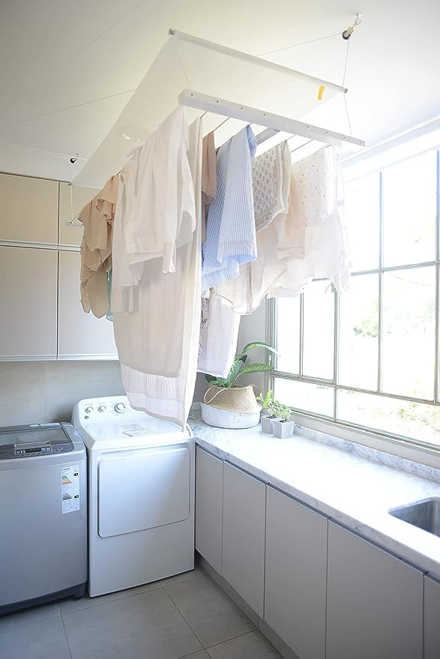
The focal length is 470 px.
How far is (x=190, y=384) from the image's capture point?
1.38 metres

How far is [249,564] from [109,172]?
1988mm

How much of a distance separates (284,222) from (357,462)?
1459 mm

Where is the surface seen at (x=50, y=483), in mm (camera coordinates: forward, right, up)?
(2545, -919, -838)

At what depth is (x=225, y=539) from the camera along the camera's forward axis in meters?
2.61

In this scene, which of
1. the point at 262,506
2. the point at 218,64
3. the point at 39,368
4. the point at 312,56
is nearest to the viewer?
the point at 218,64

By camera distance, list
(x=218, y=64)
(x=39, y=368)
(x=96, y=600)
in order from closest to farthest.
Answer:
(x=218, y=64), (x=96, y=600), (x=39, y=368)

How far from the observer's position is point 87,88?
6.31ft

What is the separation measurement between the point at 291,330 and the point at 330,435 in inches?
33.6

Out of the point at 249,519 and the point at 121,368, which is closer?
the point at 121,368

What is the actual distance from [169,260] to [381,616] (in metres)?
1.36

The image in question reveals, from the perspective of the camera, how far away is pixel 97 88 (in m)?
1.92

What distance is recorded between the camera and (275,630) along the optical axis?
2.13 metres

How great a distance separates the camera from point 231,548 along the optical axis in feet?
8.30

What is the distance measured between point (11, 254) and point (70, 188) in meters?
0.54

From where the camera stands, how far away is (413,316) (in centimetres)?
376

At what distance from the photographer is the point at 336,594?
176cm

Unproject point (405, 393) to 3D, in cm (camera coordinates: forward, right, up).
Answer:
(236, 93, -32)

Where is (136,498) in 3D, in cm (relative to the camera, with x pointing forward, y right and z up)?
(276, -49, -100)

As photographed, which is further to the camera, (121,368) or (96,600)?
(96,600)

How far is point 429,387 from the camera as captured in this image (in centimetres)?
239

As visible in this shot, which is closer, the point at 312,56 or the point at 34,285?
the point at 312,56

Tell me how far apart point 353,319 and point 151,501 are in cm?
164
